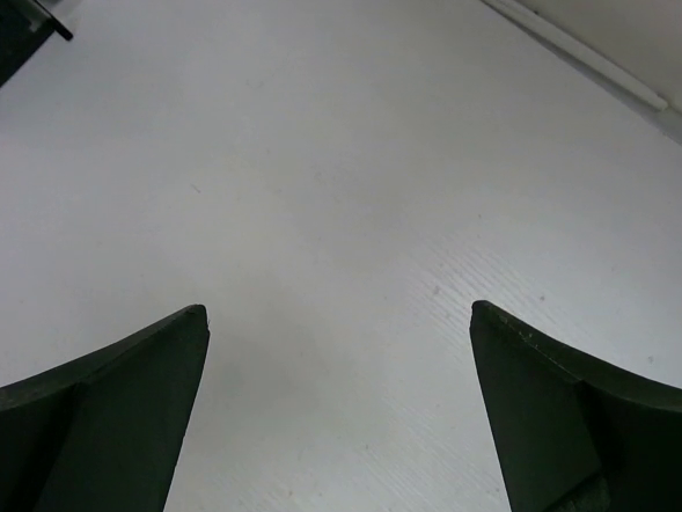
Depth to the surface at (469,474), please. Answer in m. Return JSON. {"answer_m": 0.32}
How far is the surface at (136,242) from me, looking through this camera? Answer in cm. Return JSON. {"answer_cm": 37}
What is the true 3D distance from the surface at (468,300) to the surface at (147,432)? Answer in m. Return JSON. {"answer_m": 0.27}
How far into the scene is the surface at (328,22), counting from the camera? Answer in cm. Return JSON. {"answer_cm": 38}
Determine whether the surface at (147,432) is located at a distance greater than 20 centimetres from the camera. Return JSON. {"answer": false}
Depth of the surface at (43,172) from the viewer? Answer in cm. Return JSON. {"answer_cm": 38}
